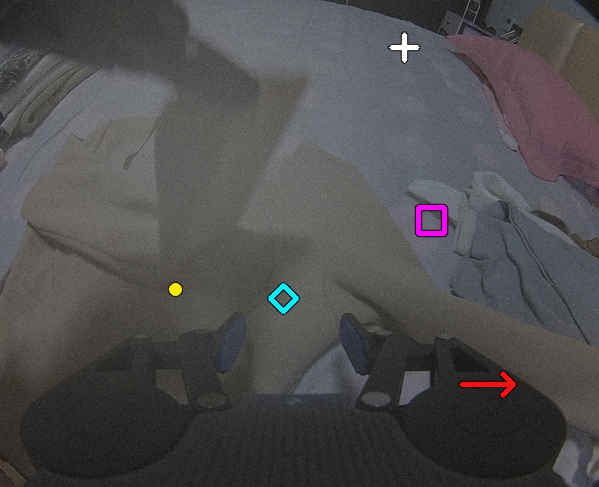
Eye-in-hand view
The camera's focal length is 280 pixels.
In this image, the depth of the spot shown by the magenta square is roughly 12 inches.
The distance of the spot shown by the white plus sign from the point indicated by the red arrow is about 39 inches.
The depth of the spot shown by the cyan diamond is 8 inches.
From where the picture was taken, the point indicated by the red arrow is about 2 inches away.
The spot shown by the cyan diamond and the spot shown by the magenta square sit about 8 inches from each other.
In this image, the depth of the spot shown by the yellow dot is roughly 8 inches.
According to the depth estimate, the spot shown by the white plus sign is 27 inches from the camera.
